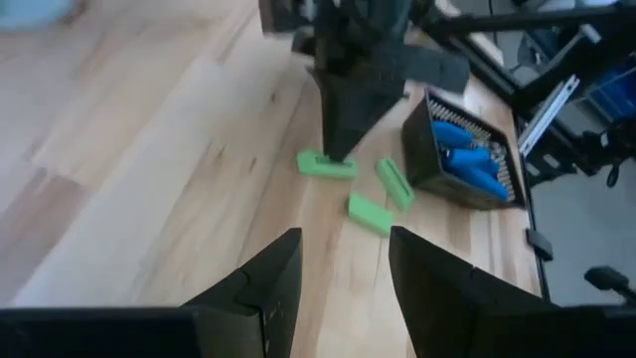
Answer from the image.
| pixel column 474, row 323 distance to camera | 5.9 cm |
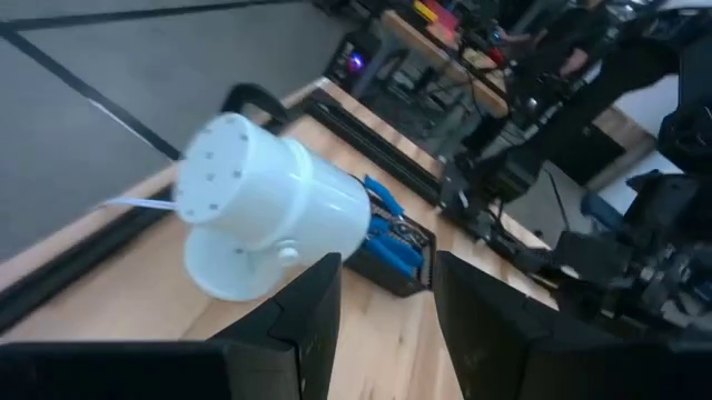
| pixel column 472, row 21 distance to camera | 190.2 cm |
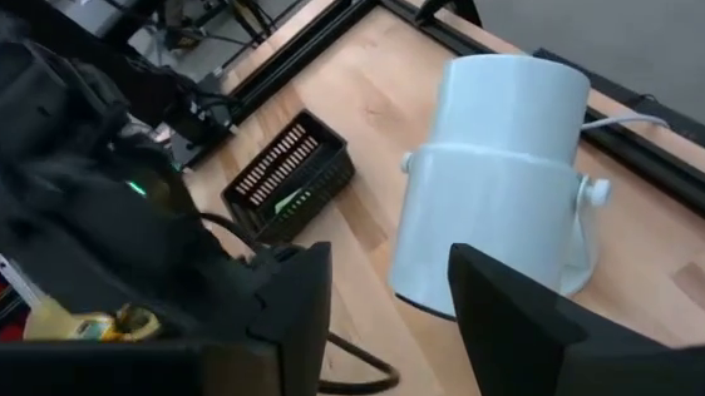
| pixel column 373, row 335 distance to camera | 37.7 cm |
